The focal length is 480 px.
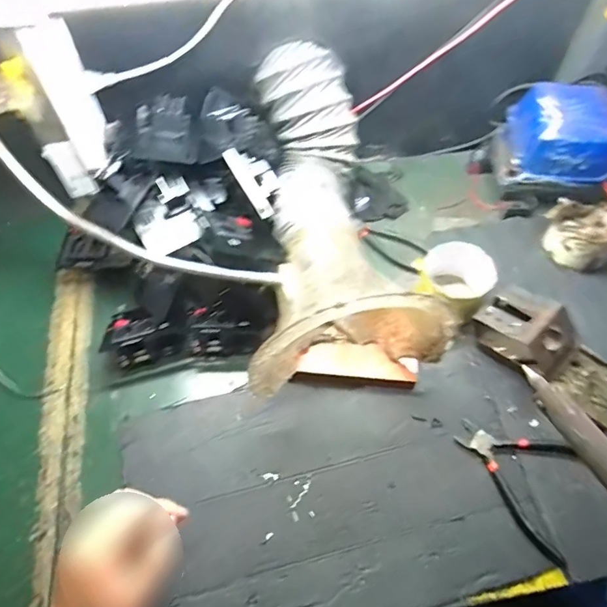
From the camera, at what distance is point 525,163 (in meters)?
0.65

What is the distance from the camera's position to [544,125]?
60.7cm

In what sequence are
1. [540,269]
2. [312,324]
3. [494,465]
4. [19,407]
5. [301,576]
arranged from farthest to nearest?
[19,407] → [540,269] → [494,465] → [301,576] → [312,324]

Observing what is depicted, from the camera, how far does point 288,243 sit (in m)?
0.54

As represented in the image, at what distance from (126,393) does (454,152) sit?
61.2 cm

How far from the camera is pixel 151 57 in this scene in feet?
1.77

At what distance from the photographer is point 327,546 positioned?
0.47 m

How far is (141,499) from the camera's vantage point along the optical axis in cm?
40.0

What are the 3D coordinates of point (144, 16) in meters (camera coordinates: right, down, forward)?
(-0.170, -0.306, 0.507)

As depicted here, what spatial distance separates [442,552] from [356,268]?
29.4 cm

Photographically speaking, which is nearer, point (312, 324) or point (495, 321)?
point (312, 324)

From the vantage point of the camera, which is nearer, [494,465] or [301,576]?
[301,576]

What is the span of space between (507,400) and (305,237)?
0.30m

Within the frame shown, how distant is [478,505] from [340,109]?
48.7 centimetres

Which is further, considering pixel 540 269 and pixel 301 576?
pixel 540 269

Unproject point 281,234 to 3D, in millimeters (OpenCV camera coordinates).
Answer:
(-25, -79, 549)

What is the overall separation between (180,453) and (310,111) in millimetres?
437

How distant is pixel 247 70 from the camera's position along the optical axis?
0.58 meters

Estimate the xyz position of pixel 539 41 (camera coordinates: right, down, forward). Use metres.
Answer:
(0.328, -0.365, 0.662)

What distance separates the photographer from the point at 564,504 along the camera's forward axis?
0.50 m

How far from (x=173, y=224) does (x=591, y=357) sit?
51.9cm

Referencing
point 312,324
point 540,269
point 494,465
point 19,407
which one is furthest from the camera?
point 19,407

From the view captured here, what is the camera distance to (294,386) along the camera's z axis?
0.56 meters
